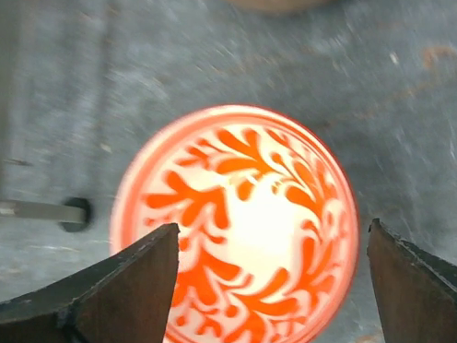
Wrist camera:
- In this picture, the orange bowl at x=234, y=175 is left of the gripper or right?
- left
- Tell me how much farther the gripper must advance to line up with the orange bowl at x=234, y=175.
- 60 mm
